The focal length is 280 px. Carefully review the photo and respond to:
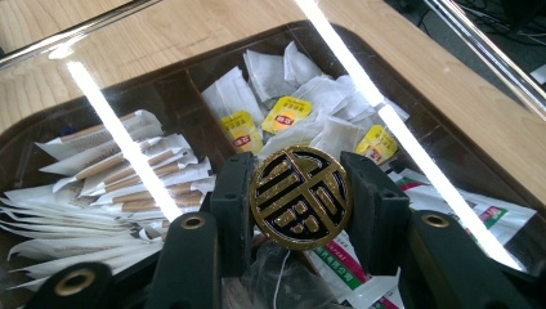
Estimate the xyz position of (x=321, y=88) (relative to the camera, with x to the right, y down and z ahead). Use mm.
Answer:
(35, -48, 202)

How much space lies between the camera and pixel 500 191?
167mm

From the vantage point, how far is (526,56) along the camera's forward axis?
1321 millimetres

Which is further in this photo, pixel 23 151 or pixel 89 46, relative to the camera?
pixel 89 46

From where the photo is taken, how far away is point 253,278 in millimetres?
135

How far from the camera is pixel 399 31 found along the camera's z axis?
1.055ft

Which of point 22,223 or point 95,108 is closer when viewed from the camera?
point 22,223

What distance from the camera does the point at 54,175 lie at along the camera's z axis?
0.553 feet

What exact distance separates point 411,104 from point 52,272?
23.0 centimetres

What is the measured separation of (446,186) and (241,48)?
6.77 inches

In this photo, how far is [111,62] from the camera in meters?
0.27

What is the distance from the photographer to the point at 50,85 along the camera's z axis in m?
0.25

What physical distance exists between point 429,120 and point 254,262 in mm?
147

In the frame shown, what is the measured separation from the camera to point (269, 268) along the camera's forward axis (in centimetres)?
13.7

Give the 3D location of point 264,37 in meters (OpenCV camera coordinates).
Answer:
(-0.006, -0.089, 0.213)

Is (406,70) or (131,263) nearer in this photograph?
(131,263)

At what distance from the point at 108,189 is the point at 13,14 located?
0.871ft

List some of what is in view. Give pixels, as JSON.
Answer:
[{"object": "clear lid", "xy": [411, 148]}]
